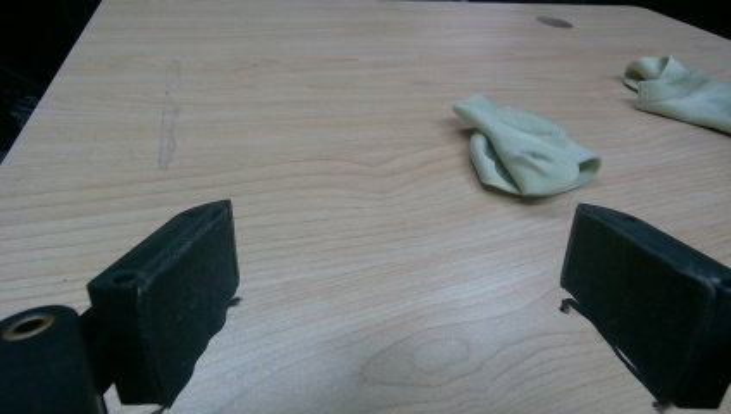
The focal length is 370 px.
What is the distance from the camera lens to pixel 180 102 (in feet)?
0.860

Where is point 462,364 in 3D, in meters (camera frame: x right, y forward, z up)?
(0.037, 0.140, -0.060)

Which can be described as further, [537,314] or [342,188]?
[342,188]

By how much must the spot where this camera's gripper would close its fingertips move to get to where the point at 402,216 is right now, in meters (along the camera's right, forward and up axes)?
(0.010, 0.084, 0.001)

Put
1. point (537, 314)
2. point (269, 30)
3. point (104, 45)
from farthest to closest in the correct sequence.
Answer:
point (269, 30) → point (104, 45) → point (537, 314)

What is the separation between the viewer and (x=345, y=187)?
210 mm

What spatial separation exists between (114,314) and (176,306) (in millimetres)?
10

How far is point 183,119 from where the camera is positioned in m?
0.247

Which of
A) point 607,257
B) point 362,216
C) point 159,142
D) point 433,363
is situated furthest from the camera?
point 159,142

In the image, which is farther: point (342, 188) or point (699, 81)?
point (699, 81)

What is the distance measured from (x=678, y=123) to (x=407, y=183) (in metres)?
0.266

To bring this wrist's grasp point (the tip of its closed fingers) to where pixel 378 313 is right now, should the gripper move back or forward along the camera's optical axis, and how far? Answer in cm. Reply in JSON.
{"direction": "forward", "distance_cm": 4.1}

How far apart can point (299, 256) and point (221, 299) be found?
0.088 metres

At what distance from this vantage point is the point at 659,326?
0.066m

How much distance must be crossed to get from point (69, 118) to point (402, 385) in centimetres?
25.6

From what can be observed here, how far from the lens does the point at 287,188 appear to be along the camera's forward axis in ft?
0.671

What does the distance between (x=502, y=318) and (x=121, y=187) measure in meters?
0.197

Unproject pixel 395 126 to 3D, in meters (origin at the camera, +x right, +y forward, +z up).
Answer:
(0.023, 0.264, 0.056)

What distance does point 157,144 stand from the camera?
0.224m

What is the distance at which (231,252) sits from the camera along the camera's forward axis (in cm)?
8.8

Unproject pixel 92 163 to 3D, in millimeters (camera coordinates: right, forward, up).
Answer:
(-151, 206, 24)

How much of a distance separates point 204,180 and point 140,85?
5.15 inches

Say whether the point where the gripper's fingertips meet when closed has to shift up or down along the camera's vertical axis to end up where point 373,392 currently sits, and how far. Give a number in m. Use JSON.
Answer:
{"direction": "down", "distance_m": 0.058}

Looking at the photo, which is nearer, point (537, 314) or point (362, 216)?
point (537, 314)

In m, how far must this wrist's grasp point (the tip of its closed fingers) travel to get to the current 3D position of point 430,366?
0.061

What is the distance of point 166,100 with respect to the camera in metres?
0.262

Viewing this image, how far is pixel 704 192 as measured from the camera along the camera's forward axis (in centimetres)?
24.1
